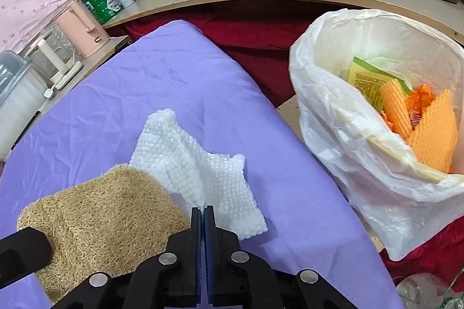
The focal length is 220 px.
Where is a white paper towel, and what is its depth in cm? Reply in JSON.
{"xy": [199, 170], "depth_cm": 13.4}
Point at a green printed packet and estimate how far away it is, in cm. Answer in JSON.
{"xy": [367, 77], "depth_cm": 20.4}
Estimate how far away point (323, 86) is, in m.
0.14
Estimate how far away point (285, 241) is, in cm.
13.4
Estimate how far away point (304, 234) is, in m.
0.13
